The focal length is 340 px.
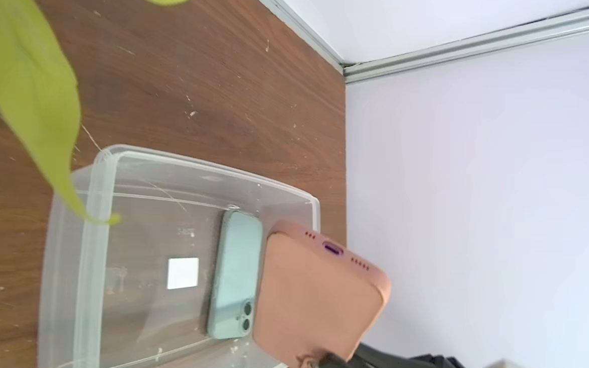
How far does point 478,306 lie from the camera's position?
642mm

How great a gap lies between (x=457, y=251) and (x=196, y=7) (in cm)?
61.2

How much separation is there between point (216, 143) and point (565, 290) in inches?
24.71

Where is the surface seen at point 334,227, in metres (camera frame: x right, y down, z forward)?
(0.088, 0.091, 0.727)

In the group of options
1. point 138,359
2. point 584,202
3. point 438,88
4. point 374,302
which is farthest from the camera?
point 438,88

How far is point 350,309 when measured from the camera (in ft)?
0.681

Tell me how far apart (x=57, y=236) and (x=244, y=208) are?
22.0 cm

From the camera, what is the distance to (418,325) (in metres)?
0.704

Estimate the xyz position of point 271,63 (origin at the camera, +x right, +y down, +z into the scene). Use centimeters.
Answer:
(-3.5, -18.3, 55.8)

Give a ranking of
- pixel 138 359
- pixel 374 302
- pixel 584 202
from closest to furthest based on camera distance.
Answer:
pixel 374 302, pixel 138 359, pixel 584 202

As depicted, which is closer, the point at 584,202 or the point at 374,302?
the point at 374,302

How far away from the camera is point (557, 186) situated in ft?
1.931

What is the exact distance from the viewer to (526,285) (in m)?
0.603

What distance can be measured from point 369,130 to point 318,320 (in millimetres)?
622

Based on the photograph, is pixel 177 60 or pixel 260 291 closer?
pixel 260 291

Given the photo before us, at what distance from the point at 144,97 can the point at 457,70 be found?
0.619 meters

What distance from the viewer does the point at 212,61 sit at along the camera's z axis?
0.446 meters

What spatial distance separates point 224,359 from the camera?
1.385 feet

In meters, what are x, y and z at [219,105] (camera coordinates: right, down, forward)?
(-0.098, -0.095, 0.451)

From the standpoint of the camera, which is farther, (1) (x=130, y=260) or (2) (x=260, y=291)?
(1) (x=130, y=260)

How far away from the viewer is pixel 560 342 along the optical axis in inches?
22.34

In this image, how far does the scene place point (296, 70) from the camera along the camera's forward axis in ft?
2.053

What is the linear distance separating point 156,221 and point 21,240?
4.53 inches
